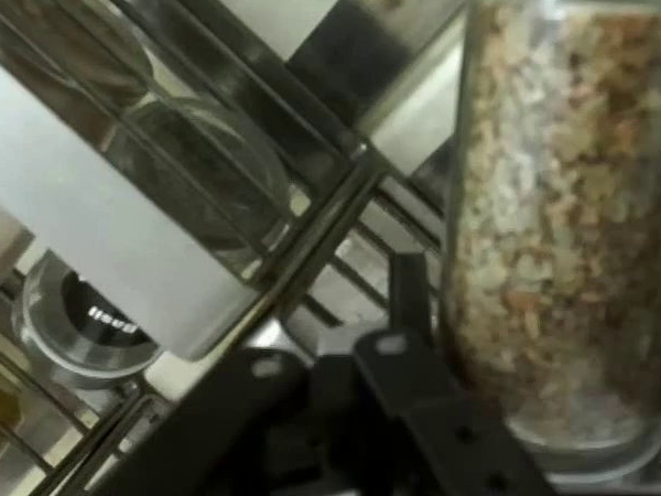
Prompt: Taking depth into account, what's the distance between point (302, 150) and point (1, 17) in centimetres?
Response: 7.7 cm.

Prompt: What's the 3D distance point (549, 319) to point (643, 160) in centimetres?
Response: 2.9 cm.

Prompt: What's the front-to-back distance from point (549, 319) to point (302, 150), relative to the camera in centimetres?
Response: 8.5 cm.

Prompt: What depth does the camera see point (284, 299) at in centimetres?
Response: 15.9 cm.

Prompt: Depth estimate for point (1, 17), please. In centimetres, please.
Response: 16.8 cm.

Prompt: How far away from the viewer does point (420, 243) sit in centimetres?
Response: 21.6 cm.

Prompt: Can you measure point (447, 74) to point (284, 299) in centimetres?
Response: 8.3 cm.

